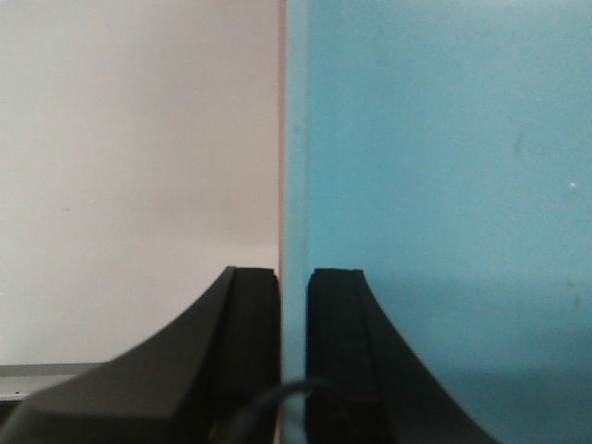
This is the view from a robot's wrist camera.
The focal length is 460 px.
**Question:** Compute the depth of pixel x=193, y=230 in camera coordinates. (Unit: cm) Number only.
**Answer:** 25.7

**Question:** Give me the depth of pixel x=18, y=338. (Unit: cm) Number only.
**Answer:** 26.2

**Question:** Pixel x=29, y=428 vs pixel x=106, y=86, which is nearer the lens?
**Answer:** pixel x=29, y=428

